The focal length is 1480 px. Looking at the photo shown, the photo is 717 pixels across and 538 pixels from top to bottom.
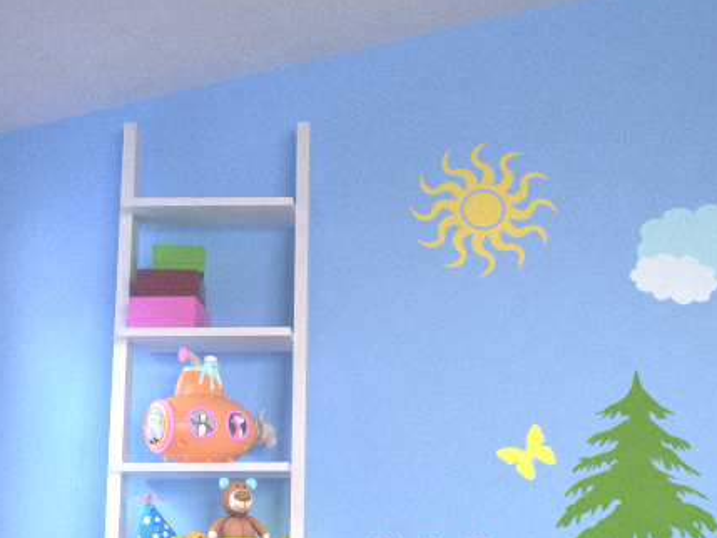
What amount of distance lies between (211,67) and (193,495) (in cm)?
90

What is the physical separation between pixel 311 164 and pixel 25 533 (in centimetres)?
99

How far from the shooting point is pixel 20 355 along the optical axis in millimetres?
3181

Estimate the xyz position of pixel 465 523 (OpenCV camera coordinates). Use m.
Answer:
(0.22, 0.53, 3.07)

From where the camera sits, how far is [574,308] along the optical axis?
315 cm

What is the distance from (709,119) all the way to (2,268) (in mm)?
1551

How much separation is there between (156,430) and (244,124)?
0.75m

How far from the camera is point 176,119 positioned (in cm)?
327

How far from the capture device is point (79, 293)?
3.20 meters

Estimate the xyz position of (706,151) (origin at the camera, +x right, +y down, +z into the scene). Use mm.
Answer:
(748, -252, 3203)

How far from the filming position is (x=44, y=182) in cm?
325

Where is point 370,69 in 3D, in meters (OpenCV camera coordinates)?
(0.03, -0.43, 3.27)

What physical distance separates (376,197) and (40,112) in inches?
28.8

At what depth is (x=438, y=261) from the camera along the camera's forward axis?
10.4 feet

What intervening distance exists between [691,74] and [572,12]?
290mm

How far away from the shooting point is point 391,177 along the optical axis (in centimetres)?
322

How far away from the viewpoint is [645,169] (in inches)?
126

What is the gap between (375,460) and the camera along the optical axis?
122 inches
